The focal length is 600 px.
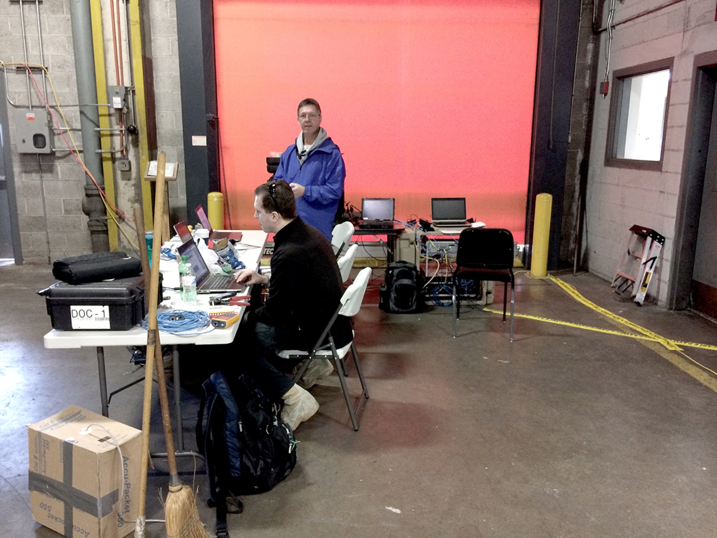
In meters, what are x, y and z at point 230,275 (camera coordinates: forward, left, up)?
(3.21, 0.68, -0.04)

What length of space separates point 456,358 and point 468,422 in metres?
0.89

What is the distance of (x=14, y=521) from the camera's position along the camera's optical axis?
2305mm

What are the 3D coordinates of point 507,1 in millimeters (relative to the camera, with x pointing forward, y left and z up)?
(6246, -1537, 2768)

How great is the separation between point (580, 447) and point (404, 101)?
449 cm

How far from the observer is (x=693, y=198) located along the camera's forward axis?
489 centimetres

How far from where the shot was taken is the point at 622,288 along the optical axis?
5.59m

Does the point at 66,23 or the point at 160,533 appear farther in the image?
the point at 66,23

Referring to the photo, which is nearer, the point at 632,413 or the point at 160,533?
the point at 160,533

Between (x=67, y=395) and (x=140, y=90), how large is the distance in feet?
12.3

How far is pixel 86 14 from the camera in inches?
230

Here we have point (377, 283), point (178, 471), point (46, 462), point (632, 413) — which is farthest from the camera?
point (377, 283)

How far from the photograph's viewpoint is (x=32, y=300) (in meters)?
5.17

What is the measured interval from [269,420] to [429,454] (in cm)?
78

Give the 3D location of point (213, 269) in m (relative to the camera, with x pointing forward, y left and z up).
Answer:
(3.32, 0.80, 0.00)

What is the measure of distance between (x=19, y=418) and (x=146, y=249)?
1743 mm

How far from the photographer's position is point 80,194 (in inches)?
252

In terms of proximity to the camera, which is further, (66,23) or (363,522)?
(66,23)

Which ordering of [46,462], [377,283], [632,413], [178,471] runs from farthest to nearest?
[377,283] > [632,413] > [178,471] > [46,462]

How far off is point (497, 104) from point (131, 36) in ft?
12.5

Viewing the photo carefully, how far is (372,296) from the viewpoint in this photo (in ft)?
18.2

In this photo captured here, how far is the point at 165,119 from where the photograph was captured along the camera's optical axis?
21.1ft

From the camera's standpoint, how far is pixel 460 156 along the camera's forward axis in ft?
21.6
